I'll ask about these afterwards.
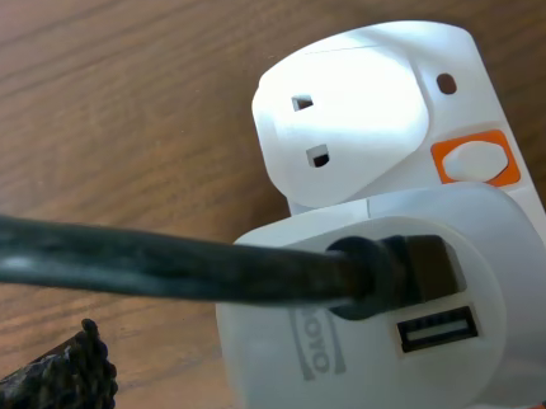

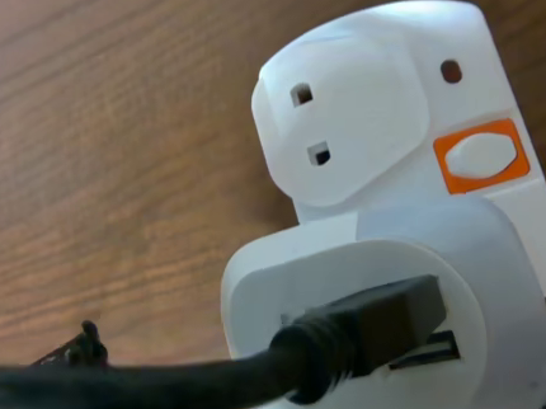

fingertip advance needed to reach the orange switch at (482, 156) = 2.9 centimetres
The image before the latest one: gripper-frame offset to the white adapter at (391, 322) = 1.7 centimetres right / 2.0 centimetres up / 1.2 centimetres back
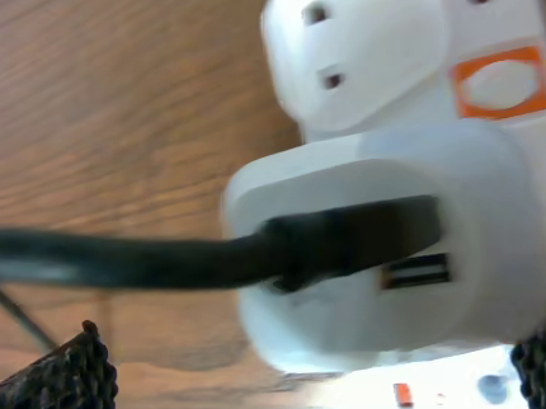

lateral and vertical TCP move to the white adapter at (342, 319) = 0.9 centimetres right / 1.6 centimetres up
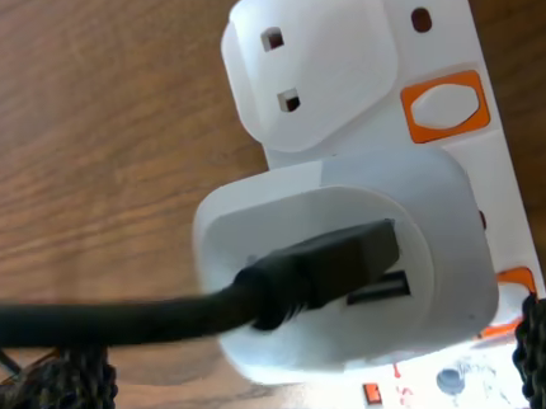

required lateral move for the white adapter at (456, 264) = right
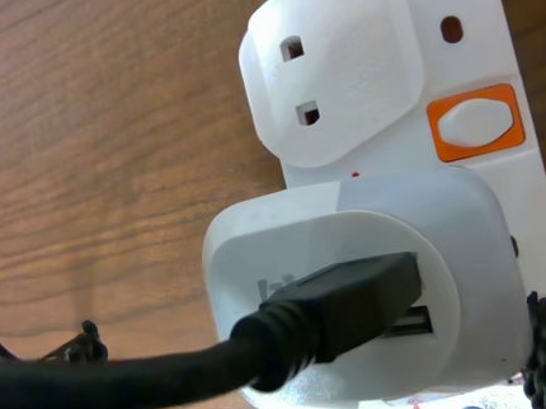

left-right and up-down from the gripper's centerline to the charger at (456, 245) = 2.8 centimetres right / 3.4 centimetres up
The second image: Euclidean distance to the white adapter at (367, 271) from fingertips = 3.1 centimetres
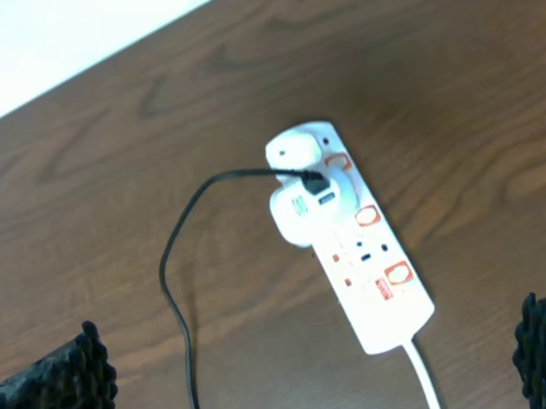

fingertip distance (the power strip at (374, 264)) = 24.8 centimetres
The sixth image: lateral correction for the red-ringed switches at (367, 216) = right
